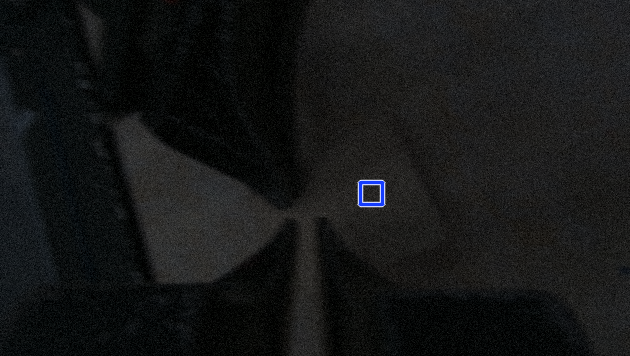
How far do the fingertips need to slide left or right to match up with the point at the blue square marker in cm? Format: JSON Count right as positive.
{"right_cm": 3.5}
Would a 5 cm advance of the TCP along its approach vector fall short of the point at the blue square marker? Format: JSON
{"result": false}
